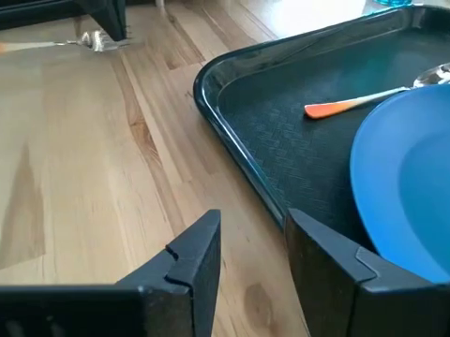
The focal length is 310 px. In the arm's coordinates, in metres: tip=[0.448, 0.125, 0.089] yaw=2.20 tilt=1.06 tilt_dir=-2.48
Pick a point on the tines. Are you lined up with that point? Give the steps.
Tines: pixel (95, 41)
Spot straight below the gripper: (254, 304)
Gap right in the picture: about -0.189 m
Gap up in the picture: about 0.320 m
Picture right, in the arm's axes = (cos(yaw), sin(yaw)) = (cos(2.20), sin(2.20)) = (-0.589, 0.808)
Picture up, in the arm's axes = (-sin(yaw), cos(yaw)) = (-0.808, -0.589)
Move = gap right * picture right + gap up * picture up = -0.189 * (-0.589, 0.808) + 0.320 * (-0.808, -0.589) = (-0.147, -0.341) m
New position = tip + move = (0.448, 0.125) + (-0.147, -0.341) = (0.301, -0.216) m
Length of the move = sqrt((-0.147)^2 + (-0.341)^2) = 0.371 m
Lined up (within 0.02 m)? 0.371 >= 0.02, so no
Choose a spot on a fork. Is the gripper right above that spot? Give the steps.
Fork: pixel (34, 46)
Spot straight below the gripper: (254, 304)
Gap right in the picture: about -0.267 m
Gap up in the picture: about 0.313 m
Picture right, in the arm's axes = (cos(yaw), sin(yaw)) = (cos(2.20), sin(2.20)) = (-0.589, 0.808)
Picture up, in the arm's axes = (-sin(yaw), cos(yaw)) = (-0.808, -0.589)
Move = gap right * picture right + gap up * picture up = -0.267 * (-0.589, 0.808) + 0.313 * (-0.808, -0.589) = (-0.096, -0.400) m
New position = tip + move = (0.448, 0.125) + (-0.096, -0.400) = (0.352, -0.275) m
Length of the move = sqrt((-0.096)^2 + (-0.400)^2) = 0.411 m
Lined up (within 0.02 m)? 0.411 >= 0.02, so no
